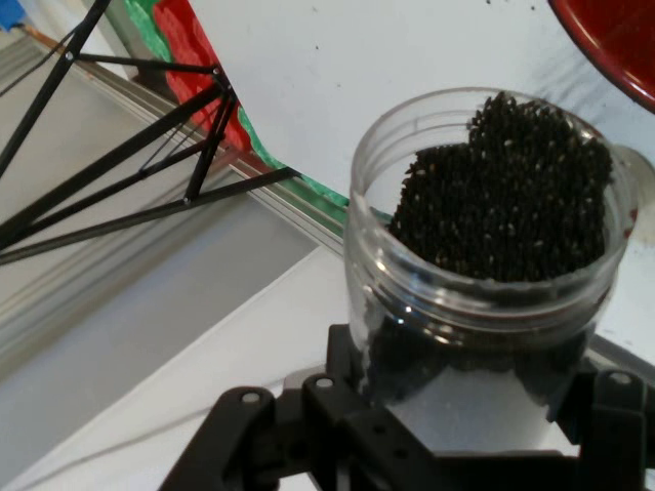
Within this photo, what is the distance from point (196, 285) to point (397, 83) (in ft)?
2.025

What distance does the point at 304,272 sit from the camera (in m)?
0.939

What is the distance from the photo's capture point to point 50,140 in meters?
1.590

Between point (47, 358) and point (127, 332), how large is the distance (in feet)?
0.425

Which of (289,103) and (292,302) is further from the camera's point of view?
(292,302)

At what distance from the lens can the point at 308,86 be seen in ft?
1.944

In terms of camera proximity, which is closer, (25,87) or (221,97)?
(221,97)

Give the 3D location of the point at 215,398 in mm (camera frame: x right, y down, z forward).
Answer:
(-145, 199, 809)

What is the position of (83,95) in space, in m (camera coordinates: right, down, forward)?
(-0.679, -0.418, 1.742)

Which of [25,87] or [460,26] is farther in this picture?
[25,87]

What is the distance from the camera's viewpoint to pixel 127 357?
91.8 centimetres

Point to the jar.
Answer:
(482, 257)

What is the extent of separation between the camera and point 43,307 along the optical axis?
102.4 cm

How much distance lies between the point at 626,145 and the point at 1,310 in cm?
98.1

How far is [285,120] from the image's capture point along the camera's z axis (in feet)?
2.287

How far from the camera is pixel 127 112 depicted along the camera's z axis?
5.281 ft

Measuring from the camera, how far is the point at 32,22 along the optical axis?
2160 mm

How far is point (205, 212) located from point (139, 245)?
12.8 cm
